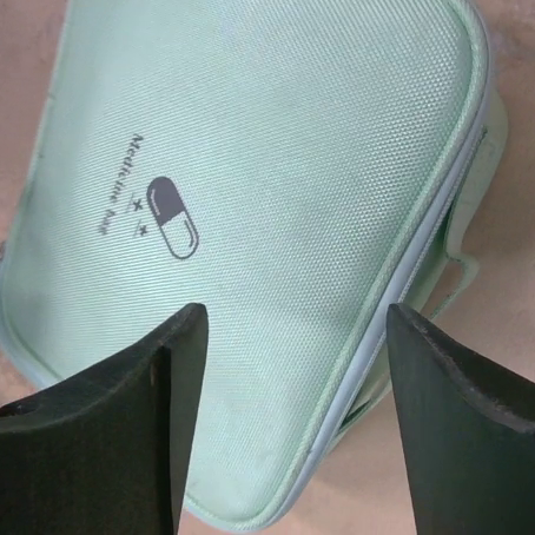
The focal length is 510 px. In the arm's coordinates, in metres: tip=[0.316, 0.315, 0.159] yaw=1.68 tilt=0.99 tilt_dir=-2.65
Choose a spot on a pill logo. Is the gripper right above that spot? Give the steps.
Pill logo: pixel (165, 202)
Spot straight below the gripper: (361, 300)
Offset right in the image ≈ -0.094 m
Offset up in the image ≈ 0.041 m
Image right, in the arm's axes = (cos(yaw), sin(yaw)) = (cos(1.68), sin(1.68)) = (-0.109, 0.994)
Image up, in the arm's axes = (-sin(yaw), cos(yaw)) = (-0.994, -0.109)
Move = offset right * image right + offset up * image up = -0.094 * (-0.109, 0.994) + 0.041 * (-0.994, -0.109) = (-0.031, -0.098) m
Goal = tip + move = (0.316, 0.315) + (-0.031, -0.098) = (0.285, 0.217) m
Distance to move = sqrt((-0.031)^2 + (-0.098)^2) = 0.103 m
Lined up (within 0.02 m)? 0.103 >= 0.02, so no
